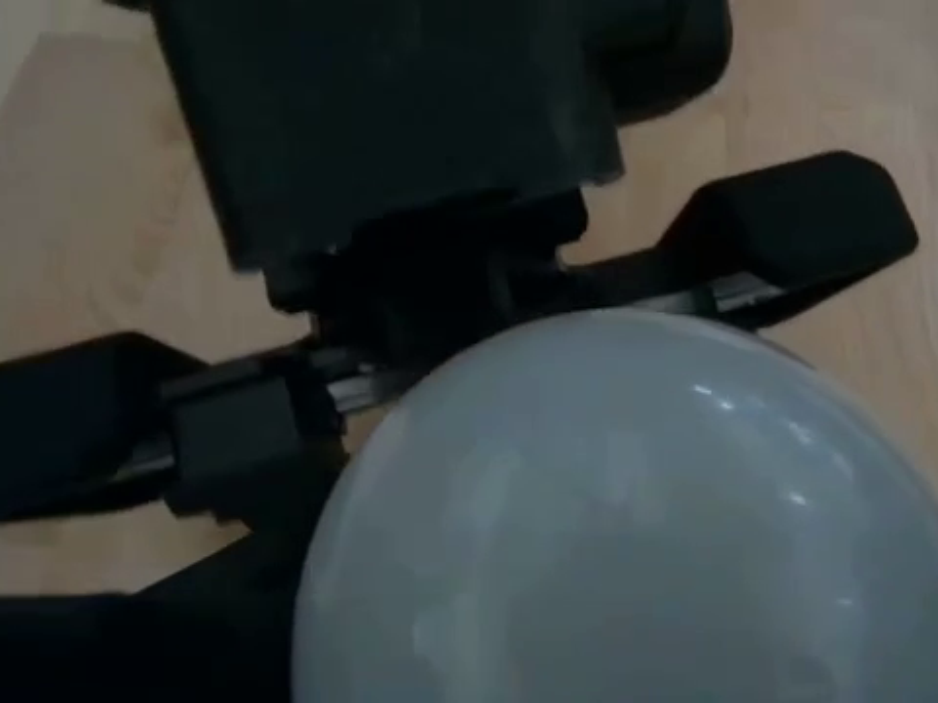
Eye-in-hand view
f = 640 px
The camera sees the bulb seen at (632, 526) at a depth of 0.056 m.
